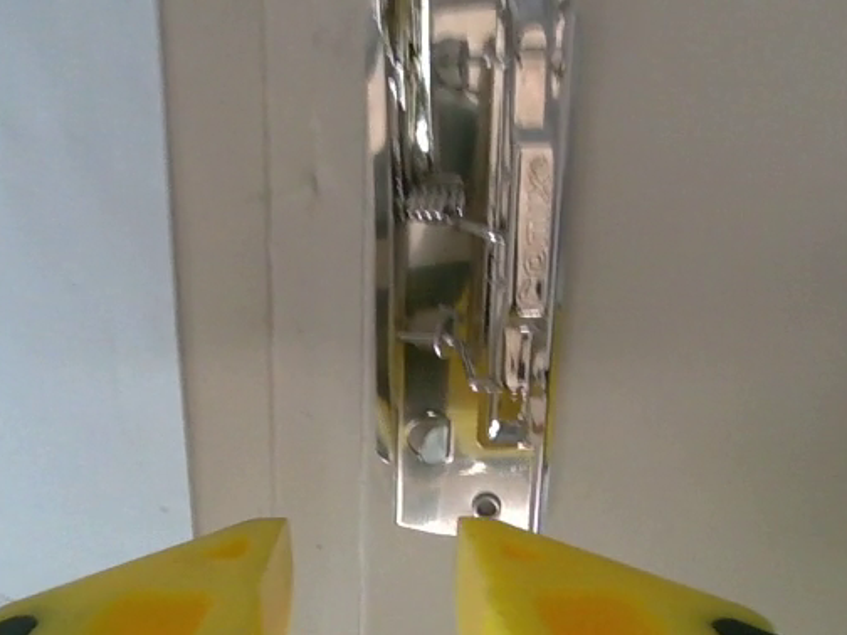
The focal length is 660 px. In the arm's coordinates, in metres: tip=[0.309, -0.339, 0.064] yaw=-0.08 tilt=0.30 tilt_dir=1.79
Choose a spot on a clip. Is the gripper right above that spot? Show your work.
Clip: pixel (481, 272)
Spot straight below the gripper: (390, 444)
Offset right in the image ~ 0.017 m
Offset up in the image ~ 0.035 m
Image right, in the arm's axes = (cos(yaw), sin(yaw)) = (cos(-0.08), sin(-0.08)) = (0.997, -0.080)
Image up, in the arm's axes = (-sin(yaw), cos(yaw)) = (0.080, 0.997)
Move = offset right * image right + offset up * image up = 0.017 * (0.997, -0.080) + 0.035 * (0.080, 0.997) = (0.020, 0.034) m
Target = tip + move = (0.309, -0.339) + (0.020, 0.034) = (0.329, -0.305) m
Length of the move = sqrt(0.020**2 + 0.034**2) = 0.039 m
Lined up (within 0.02 m)? 0.039 >= 0.02, so no
